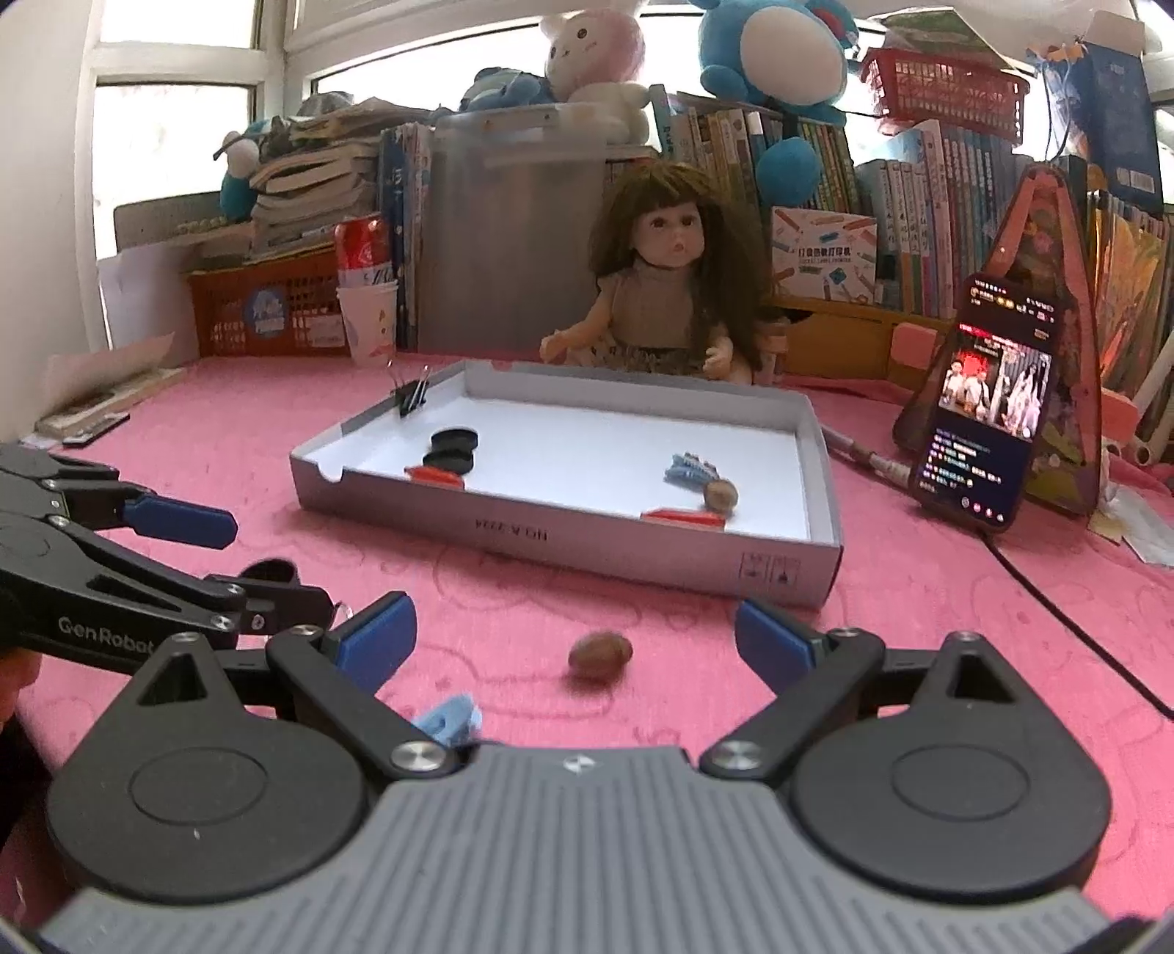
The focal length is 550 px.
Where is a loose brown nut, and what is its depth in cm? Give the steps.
Pixel: (600, 654)
Edge pixels: (567, 659), (631, 659)
Apparent span = 631 - 567 = 64 px
Real span ~ 2.4 cm
Distance from the camera = focal length * real span / apparent span = 550 * 2.4 / 64 = 20.6 cm
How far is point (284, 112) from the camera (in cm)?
78.0
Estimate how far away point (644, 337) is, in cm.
51.3
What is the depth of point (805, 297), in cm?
52.1
